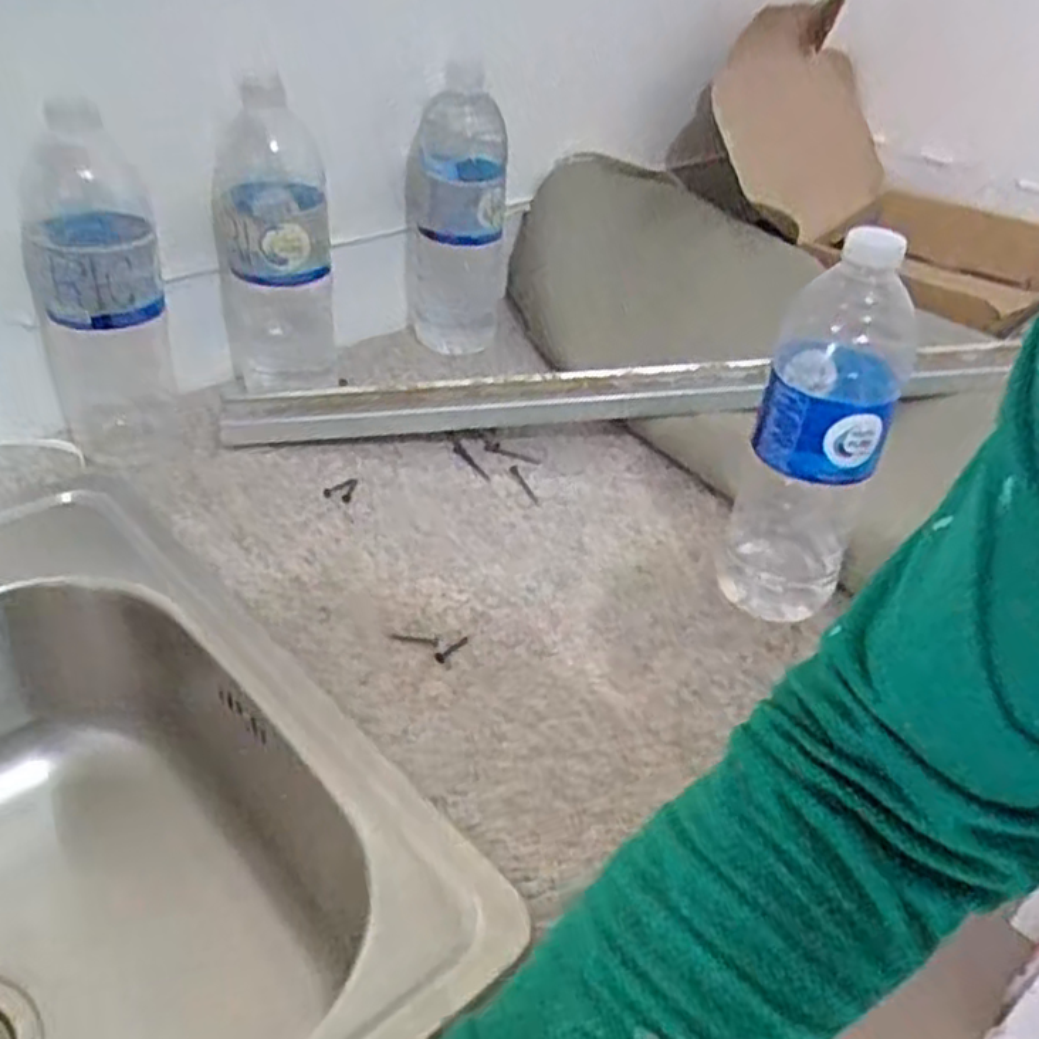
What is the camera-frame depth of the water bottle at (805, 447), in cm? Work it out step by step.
Edge pixels: (877, 225), (768, 621)
True span across the view ≈ 25.1 cm
Span in pixels = √((877 - 768)² + (621 - 225)²) = 411 px
Focal length ≈ 950 px
Distance from the camera = focal length × true span / span in pixels = 950 × 25.1 / 411 = 58.0 cm
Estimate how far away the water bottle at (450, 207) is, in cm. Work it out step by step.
Edge pixels: (461, 60), (452, 356)
True span across the view ≈ 26.8 cm
Span in pixels = √((461 - 452)² + (356 - 60)²) = 296 px
Distance from the camera = focal length × true span / span in pixels = 950 × 26.8 / 296 = 86.0 cm
